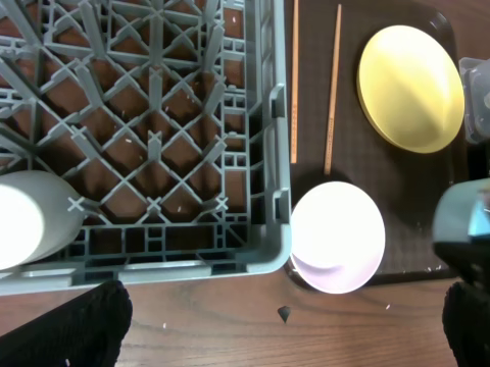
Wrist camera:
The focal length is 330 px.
> Give the lateral move that would center the gripper on the small white cup seen at [15, 222].
Left by 173 mm.
> From the camera, how far is the small white cup seen at [15, 222]?
214 mm.
